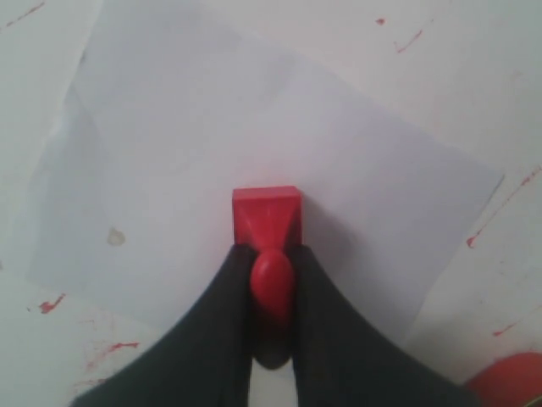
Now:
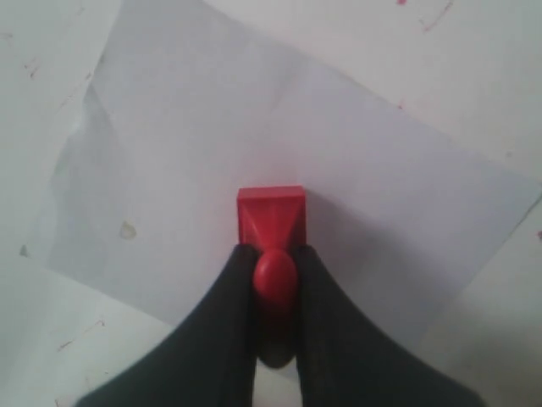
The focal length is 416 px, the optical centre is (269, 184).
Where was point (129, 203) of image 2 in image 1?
[33, 178]
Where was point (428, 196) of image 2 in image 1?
[412, 190]
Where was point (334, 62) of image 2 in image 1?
[335, 33]
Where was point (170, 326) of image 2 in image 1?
[81, 342]
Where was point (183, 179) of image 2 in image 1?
[123, 150]
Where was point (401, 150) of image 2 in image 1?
[392, 140]
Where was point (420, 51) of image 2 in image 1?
[423, 38]
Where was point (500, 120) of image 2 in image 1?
[484, 120]
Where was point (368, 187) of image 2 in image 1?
[354, 177]
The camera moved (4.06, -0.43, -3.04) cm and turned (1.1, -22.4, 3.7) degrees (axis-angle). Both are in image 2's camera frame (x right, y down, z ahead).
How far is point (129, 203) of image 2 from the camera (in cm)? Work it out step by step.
Same point in image 1: (33, 178)
Lens distortion: small
With the camera's turn undone = (33, 178) rotated by (-1.1, 22.4, -3.7) degrees = (217, 195)
Parallax in x = 217 - 129 = 88 px
Pixels from centre = 217 - 269 = -52 px
Depth = (focal length · move right - pixels from centre · move ahead) / parallax = (416 · 4.06 - (-52) · (-3.04)) / 88 = (1688.96 - 158.08) / 88 = 1530.88 / 88 = 17.4 cm
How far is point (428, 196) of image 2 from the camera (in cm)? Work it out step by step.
Same point in image 1: (412, 190)
Lens distortion: small
With the camera's turn undone = (412, 190) rotated by (-1.1, 22.4, -3.7) degrees = (636, 183)
Parallax in x = 636 - 428 = 208 px
Pixels from centre = 636 - 269 = 367 px
Depth = (focal length · move right - pixels from centre · move ahead) / parallax = (416 · 4.06 - 367 · (-3.04)) / 208 = (1688.96 - (-1115.68)) / 208 = 2804.64 / 208 = 13.5 cm
